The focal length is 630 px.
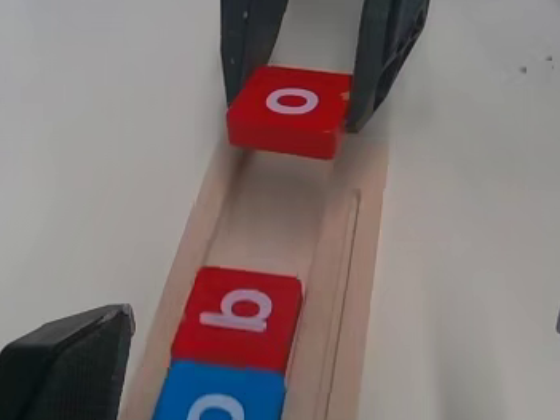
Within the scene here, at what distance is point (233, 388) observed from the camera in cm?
15.0

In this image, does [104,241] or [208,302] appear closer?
[208,302]

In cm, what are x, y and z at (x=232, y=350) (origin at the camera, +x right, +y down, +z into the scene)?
(-1.2, 3.6, 15.8)

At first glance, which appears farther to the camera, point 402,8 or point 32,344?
point 402,8

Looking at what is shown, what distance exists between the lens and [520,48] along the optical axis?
0.268m

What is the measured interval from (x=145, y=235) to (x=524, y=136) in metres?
0.140

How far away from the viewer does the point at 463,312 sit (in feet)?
0.596

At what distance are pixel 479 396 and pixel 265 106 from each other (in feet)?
0.330

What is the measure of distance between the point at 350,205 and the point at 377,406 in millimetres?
70

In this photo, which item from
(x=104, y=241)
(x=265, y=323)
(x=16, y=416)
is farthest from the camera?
(x=104, y=241)

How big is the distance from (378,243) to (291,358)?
5.1cm

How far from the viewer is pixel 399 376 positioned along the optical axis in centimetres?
16.9

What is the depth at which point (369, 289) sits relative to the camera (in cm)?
18.6

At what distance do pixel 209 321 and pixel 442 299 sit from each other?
0.229ft

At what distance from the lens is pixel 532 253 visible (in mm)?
195

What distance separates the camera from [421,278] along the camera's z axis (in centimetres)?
18.9

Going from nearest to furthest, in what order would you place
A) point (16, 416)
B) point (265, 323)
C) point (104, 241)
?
point (16, 416), point (265, 323), point (104, 241)

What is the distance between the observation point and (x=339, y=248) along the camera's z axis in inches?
7.71

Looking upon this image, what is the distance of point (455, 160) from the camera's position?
22.3 cm

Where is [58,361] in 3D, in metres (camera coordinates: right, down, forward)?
(-0.027, 0.018, 0.075)

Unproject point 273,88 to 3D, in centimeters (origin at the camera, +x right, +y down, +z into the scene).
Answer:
(-0.2, -3.5, 19.0)

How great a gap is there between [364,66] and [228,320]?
0.263 ft

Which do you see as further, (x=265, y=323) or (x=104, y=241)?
(x=104, y=241)
